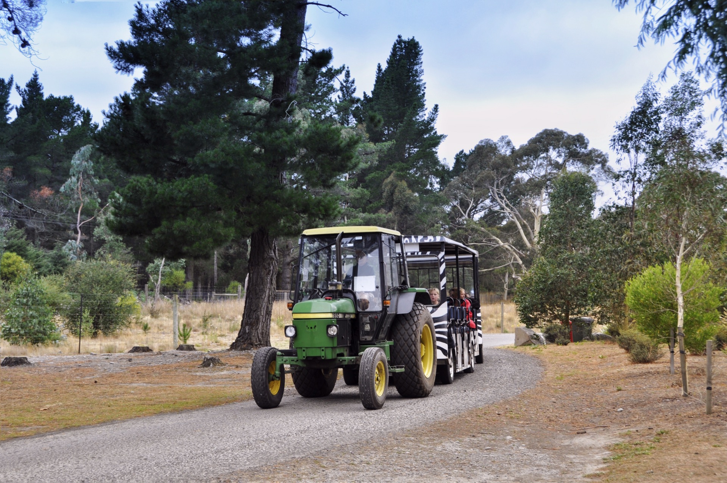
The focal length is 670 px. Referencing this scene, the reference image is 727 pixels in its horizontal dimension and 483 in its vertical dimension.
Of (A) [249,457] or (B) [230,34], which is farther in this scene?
(B) [230,34]

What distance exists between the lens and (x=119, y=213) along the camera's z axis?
17406mm

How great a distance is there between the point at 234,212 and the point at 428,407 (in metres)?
9.11

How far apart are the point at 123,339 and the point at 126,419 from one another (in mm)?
16896

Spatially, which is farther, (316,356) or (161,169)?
(161,169)

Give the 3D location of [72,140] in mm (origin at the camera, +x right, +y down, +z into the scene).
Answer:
(-24677, -8553, 56625)

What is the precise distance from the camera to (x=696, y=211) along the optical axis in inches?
522

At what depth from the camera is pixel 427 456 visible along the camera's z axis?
20.9 ft

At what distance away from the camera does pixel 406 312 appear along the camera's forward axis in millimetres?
10352

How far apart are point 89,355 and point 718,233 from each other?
53.9 ft

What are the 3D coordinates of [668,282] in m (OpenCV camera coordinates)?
(6.23, 0.84, 13.62)

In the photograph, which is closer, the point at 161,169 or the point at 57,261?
the point at 161,169

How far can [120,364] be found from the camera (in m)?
16.8

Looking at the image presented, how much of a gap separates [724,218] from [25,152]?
173 ft

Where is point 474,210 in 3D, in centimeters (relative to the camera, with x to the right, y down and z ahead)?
(929, -257, 5594)

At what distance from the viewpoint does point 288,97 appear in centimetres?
1862

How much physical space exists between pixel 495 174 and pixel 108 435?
4816cm

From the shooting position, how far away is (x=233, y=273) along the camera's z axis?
60.9 meters

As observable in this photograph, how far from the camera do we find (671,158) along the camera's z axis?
1391 centimetres

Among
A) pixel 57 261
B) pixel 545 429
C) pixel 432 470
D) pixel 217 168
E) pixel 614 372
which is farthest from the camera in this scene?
pixel 57 261

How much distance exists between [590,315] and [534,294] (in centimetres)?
233

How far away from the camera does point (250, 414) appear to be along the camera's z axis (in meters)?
8.90

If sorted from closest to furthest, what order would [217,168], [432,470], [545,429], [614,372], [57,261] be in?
1. [432,470]
2. [545,429]
3. [614,372]
4. [217,168]
5. [57,261]
